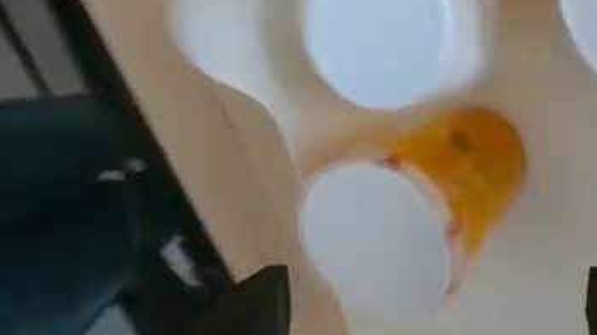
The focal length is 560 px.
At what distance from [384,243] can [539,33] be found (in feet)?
0.274

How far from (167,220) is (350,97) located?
0.199 m

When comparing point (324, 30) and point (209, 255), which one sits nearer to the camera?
point (324, 30)

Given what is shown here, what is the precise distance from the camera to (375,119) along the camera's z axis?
0.664ft

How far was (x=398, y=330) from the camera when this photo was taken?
0.241 m

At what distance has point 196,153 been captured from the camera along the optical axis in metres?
0.279

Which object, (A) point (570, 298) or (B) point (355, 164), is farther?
(A) point (570, 298)

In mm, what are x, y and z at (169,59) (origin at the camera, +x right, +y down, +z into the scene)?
(-57, -49, 267)

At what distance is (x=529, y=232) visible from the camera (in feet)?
0.612

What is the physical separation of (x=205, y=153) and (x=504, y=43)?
0.505 ft

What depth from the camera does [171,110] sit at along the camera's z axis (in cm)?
28.0

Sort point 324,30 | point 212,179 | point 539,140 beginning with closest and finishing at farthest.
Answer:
point 324,30 < point 539,140 < point 212,179

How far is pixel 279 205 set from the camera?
257 millimetres

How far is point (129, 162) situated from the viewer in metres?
0.310

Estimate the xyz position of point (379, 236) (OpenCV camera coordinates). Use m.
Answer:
(0.020, 0.017, 0.138)

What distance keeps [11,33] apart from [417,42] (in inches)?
64.01

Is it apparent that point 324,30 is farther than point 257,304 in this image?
Yes

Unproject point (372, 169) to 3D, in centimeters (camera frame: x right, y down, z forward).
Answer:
(1.8, 0.0, 13.3)

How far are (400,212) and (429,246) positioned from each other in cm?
1.1

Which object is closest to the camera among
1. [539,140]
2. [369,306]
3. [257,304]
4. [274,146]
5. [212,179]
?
[257,304]

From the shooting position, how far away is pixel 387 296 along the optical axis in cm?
14.3

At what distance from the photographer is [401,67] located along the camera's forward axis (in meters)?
0.118

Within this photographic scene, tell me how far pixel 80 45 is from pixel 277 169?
127 millimetres
